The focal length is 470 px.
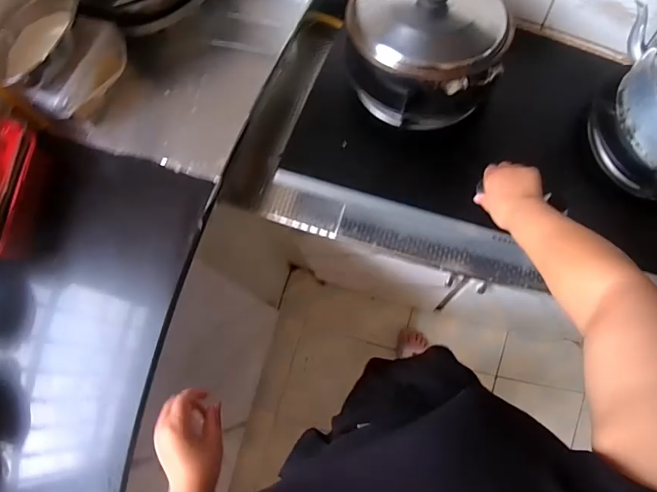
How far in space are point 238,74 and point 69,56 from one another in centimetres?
29.4

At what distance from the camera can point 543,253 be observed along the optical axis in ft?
1.486

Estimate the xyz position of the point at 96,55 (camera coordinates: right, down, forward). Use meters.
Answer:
(-0.389, -0.288, 0.642)

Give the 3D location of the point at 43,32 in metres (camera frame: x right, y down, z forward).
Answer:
(-0.465, -0.307, 0.573)

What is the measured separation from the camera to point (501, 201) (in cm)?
55.3

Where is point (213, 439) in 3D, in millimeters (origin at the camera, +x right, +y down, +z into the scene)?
(-130, 208, 463)

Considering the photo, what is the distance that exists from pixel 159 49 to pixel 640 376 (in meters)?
0.864

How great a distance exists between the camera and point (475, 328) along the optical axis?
1.300m

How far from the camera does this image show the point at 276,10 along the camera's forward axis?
763 millimetres

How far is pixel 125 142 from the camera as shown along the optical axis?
28.17 inches

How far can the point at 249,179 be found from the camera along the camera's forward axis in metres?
0.874

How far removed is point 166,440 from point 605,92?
780mm

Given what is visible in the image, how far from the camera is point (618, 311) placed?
306 millimetres

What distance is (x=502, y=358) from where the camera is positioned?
1306 mm

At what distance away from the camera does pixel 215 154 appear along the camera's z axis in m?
0.686
